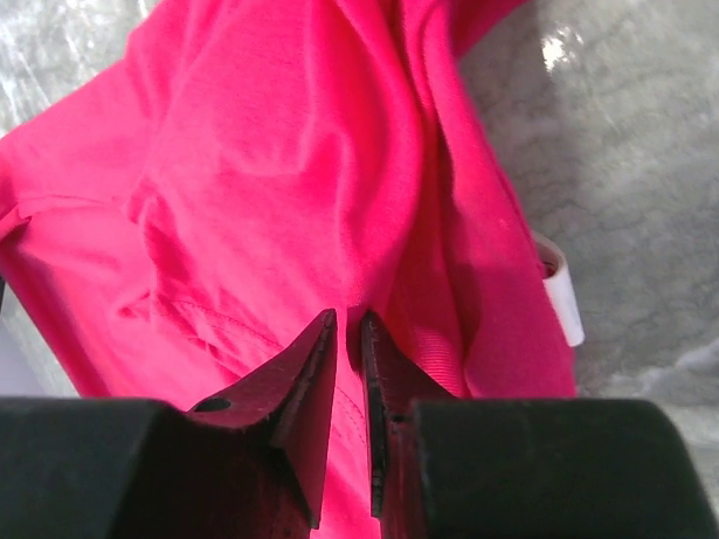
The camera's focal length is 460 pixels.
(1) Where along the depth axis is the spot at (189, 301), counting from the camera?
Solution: 231 millimeters.
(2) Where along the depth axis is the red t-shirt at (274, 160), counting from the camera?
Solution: 152 millimeters.
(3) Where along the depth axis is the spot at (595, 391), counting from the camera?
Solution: 126 millimeters.
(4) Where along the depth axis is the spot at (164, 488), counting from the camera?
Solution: 37 millimeters.
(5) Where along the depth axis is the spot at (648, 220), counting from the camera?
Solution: 101 millimeters.
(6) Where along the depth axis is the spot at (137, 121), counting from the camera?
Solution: 203 millimeters.
